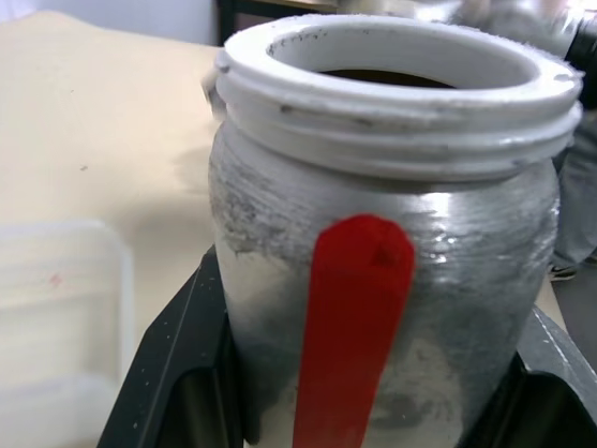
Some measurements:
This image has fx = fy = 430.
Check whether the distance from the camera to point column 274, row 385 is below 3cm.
No.
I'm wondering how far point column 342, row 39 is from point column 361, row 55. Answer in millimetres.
Approximately 4mm.
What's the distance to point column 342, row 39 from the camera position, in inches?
Approximately 2.5in.
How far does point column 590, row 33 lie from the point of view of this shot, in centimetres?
Approximately 24.4cm.
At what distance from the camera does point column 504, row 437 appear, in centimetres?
Approximately 6.3cm.
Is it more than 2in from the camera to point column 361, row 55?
Yes.
